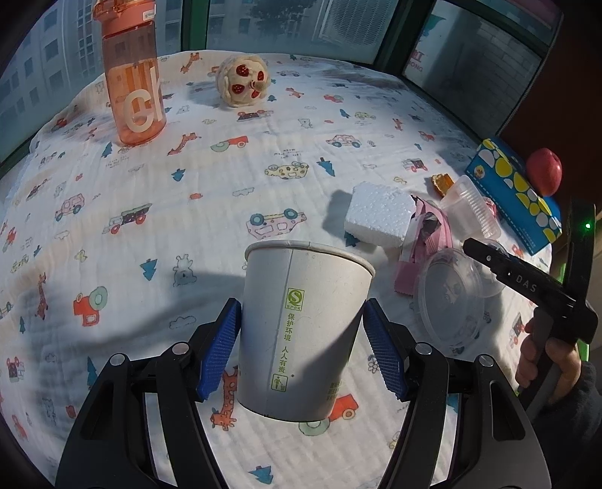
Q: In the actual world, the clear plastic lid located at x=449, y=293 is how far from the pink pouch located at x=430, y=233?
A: 7.0 centimetres
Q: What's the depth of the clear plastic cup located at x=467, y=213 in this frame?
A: 22.4 centimetres
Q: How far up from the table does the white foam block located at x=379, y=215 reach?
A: 3.3 centimetres
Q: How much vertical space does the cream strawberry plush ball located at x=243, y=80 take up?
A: 7.8 centimetres
